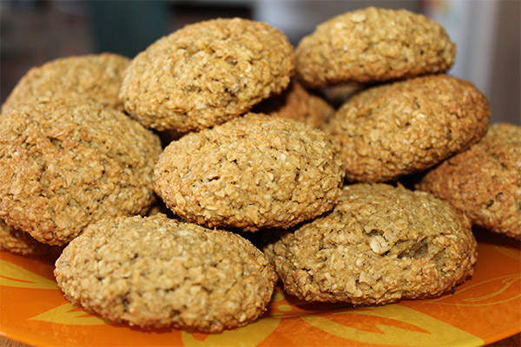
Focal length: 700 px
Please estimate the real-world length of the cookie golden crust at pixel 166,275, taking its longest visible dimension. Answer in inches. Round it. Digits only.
3
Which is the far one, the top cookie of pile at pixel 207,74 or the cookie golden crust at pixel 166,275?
top cookie of pile
